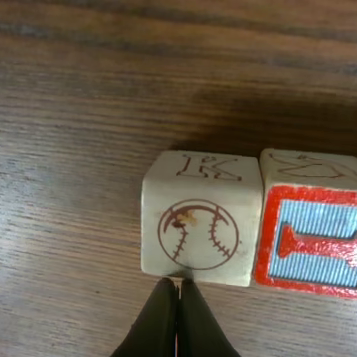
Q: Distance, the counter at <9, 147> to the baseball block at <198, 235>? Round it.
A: Around 8 centimeters
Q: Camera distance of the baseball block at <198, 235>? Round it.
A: Around 8 centimeters
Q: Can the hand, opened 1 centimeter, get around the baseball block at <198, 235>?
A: No
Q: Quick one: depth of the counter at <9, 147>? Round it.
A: Around 12 centimeters
